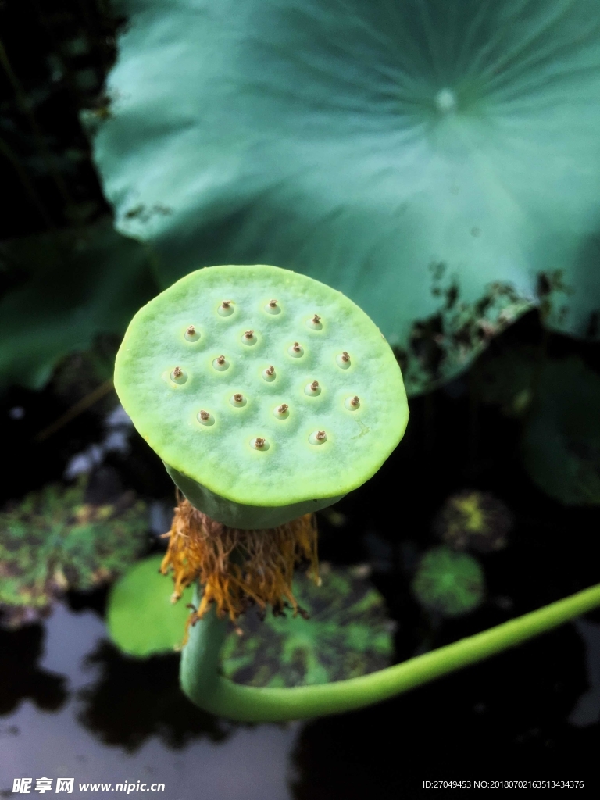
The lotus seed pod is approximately 7.5 cm in width.
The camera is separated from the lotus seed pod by 23.7 cm.
